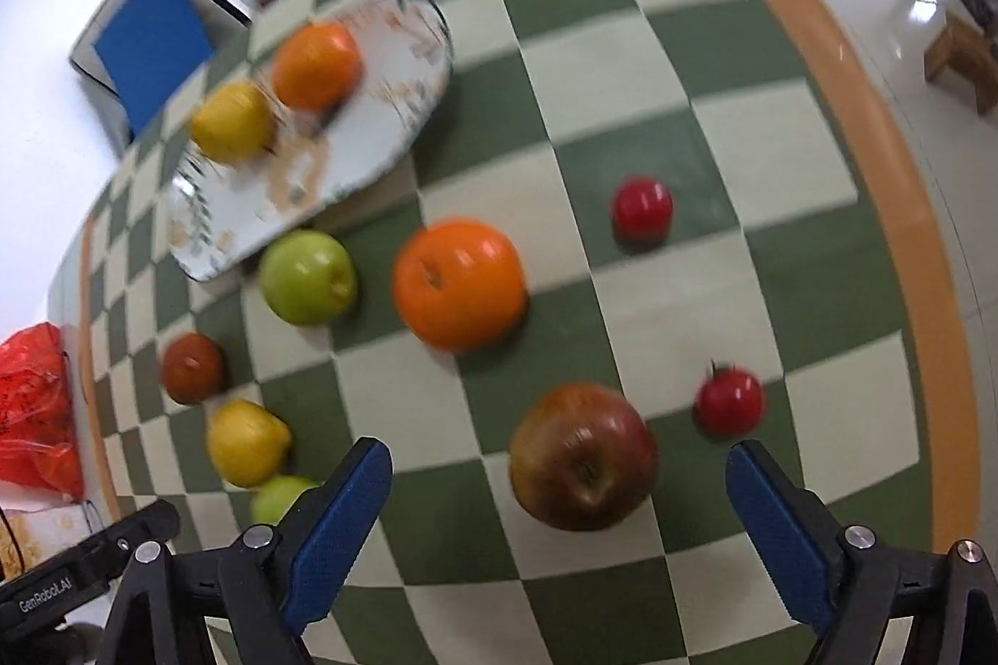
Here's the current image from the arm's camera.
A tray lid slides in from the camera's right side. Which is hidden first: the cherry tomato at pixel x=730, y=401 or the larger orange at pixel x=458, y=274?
the cherry tomato
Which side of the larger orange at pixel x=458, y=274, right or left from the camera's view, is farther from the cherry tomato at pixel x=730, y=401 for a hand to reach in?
left
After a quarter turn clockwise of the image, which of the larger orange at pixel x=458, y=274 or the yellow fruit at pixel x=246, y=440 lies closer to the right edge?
the larger orange
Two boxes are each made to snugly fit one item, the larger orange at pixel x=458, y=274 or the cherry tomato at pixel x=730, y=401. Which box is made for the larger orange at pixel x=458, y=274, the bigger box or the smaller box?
the bigger box
